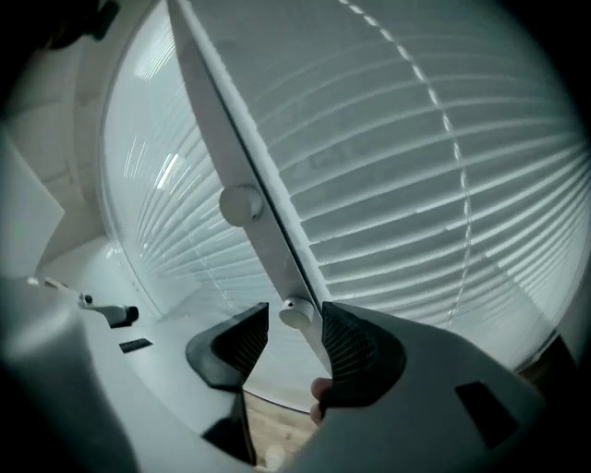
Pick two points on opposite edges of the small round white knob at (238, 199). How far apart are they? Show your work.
Actual span ≈ 3.0 cm
Opposite edges: (231, 185), (250, 222)
Span in pixels = √((250 − 231)² + (222 − 185)²) = 42 px
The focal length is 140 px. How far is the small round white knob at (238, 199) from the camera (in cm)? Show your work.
Depth = focal length × actual span / span in pixels = 140 × 3.0 / 42 = 10.0 cm
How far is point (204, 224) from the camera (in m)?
0.17
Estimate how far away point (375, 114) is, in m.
0.07
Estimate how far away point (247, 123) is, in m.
0.10
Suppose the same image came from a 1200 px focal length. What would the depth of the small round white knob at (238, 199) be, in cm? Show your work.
Depth = focal length × actual span / span in pixels = 1200 × 3.0 / 42 = 85.7 cm
